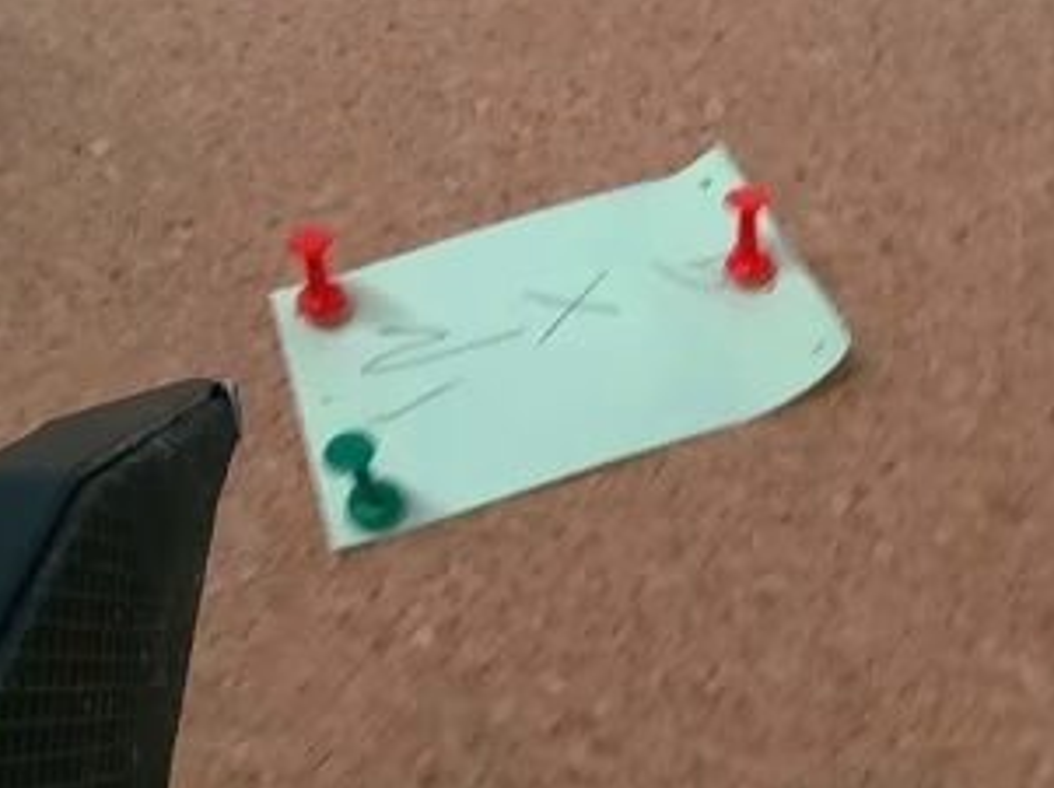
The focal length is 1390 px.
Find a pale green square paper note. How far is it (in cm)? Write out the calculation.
Location: (558, 337)
Opposite edges: (304, 423), (800, 263)
Span in the image = √((800 - 304)² + (423 - 263)²) = 521 px
Physical span ≈ 7.7 cm
Depth = focal length × physical span / span in the image = 1390 × 7.7 / 521 = 20.5 cm
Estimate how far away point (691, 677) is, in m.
0.17
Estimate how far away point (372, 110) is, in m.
0.24
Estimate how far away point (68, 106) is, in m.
0.25
